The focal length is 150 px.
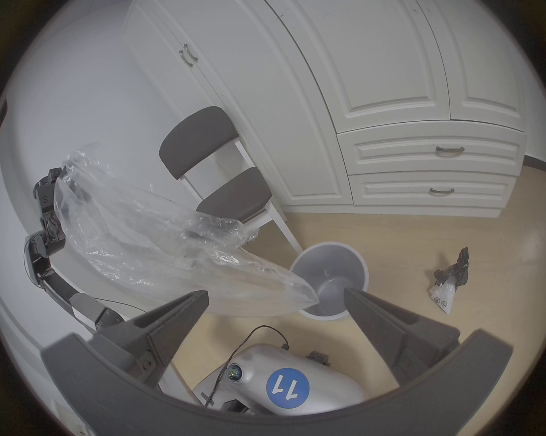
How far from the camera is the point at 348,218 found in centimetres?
74.1

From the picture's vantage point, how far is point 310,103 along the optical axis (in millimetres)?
415

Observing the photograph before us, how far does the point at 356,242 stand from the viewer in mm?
629

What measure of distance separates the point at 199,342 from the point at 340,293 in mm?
807

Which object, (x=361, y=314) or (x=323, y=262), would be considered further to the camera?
(x=323, y=262)

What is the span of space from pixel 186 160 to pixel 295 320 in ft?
2.81

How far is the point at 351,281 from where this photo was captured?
507 mm

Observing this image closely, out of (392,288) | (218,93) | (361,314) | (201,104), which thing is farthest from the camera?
(201,104)

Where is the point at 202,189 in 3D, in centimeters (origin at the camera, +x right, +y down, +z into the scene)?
(-55.0, -22.9, 107.6)

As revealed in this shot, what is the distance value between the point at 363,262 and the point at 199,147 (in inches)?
30.21

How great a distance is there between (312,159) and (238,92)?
16.59 inches

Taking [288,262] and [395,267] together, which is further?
[288,262]

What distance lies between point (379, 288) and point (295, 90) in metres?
0.77

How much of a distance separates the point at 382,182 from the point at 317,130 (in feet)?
1.10

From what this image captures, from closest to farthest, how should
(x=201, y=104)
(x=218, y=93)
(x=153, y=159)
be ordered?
(x=218, y=93) < (x=201, y=104) < (x=153, y=159)

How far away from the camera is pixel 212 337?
2.058ft

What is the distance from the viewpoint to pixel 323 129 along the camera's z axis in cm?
47.2

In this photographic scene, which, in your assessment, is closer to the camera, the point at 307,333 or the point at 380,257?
the point at 307,333

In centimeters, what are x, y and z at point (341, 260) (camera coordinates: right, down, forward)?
(22.7, 13.9, 45.5)

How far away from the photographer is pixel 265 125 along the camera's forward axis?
561 millimetres

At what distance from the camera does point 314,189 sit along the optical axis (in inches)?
28.75

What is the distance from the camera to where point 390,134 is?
1.181ft

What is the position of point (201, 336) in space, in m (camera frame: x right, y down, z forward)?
(-0.410, 0.676, 0.654)
